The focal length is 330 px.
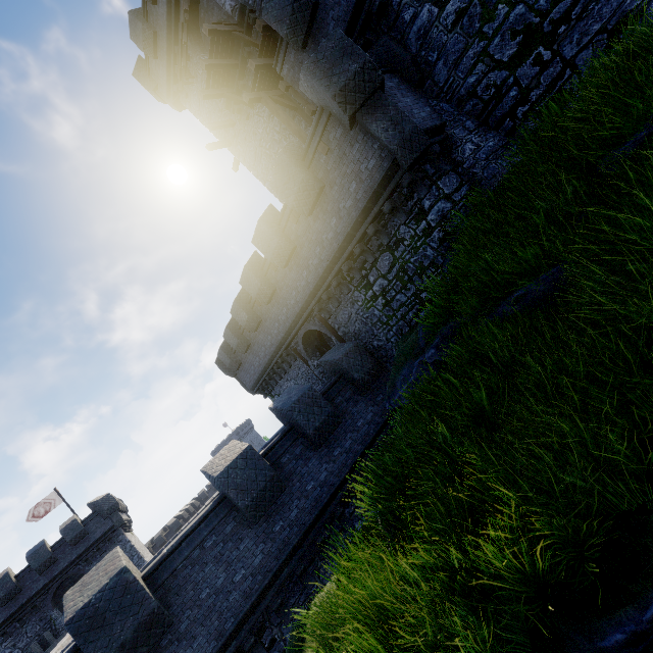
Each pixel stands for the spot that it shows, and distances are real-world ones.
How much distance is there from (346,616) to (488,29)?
44.6ft

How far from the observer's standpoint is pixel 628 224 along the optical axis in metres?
4.32

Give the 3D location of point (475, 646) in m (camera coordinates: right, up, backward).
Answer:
(1.41, -3.03, -3.09)

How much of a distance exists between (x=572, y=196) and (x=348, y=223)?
6.74m

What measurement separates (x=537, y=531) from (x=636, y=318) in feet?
8.74

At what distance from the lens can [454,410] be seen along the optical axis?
200 inches

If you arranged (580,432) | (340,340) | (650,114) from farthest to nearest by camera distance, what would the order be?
(340,340) → (650,114) → (580,432)

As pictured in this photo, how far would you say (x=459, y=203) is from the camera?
9203 millimetres

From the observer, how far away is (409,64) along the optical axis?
10.0 m

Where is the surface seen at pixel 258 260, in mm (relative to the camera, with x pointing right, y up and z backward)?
(-3312, 3212, -15938)

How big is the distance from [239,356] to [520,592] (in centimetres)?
2072

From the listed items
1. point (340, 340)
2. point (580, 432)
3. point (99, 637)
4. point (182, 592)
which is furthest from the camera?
point (340, 340)

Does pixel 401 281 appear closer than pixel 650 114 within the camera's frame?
No

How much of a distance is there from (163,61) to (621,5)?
21308mm

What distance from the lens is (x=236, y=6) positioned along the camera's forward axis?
48.4ft

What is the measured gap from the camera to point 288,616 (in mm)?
9172

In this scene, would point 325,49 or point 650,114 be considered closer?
point 650,114

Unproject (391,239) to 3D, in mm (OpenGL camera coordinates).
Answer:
(2152, 2897, -10844)

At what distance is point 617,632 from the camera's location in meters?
2.78

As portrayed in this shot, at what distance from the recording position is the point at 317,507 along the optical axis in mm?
10539

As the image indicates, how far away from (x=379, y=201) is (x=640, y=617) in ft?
31.9

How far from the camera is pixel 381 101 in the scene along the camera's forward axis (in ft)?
28.6

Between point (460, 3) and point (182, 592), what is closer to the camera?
point (182, 592)
